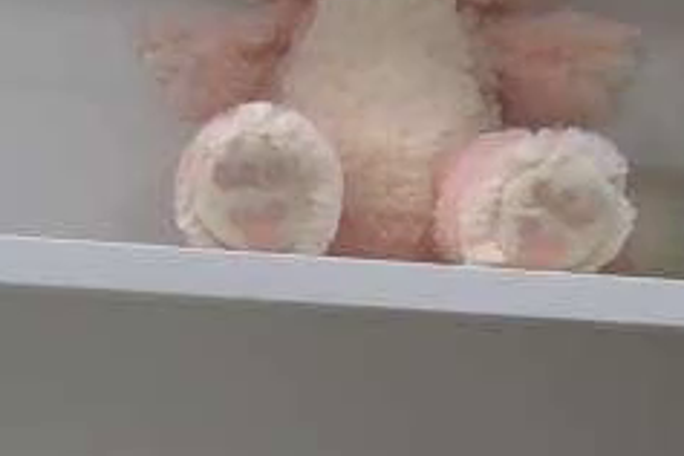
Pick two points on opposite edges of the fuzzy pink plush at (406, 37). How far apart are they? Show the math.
Physical size ≈ 21.1 cm
Edge pixels: (207, 25), (634, 52)
Apparent size = √((634 - 207)² + (52 - 25)²) = 428 px
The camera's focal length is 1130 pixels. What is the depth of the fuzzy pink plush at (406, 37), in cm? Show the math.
Depth = focal length × physical size / apparent size = 1130 × 21.1 / 428 = 55.7 cm
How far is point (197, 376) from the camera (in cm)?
66.3
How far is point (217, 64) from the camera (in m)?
0.550
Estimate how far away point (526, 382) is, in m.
0.673
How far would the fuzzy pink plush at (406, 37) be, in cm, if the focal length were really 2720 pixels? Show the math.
Depth = focal length × physical size / apparent size = 2720 × 21.1 / 428 = 134.1 cm
